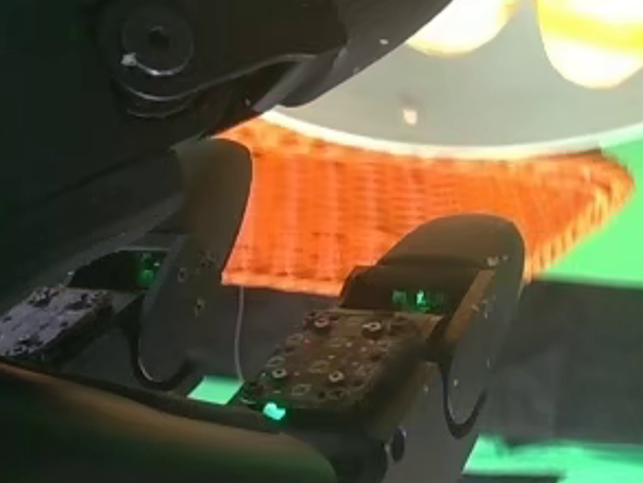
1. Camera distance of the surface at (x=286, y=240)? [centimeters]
48.0 cm
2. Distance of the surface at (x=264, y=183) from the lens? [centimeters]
47.4 cm
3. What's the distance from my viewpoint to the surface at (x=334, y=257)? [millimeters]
485 mm
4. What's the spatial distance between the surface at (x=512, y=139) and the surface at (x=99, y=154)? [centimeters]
23.9 cm
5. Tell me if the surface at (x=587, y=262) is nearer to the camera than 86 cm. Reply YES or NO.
YES
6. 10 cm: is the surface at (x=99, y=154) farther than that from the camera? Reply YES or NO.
NO
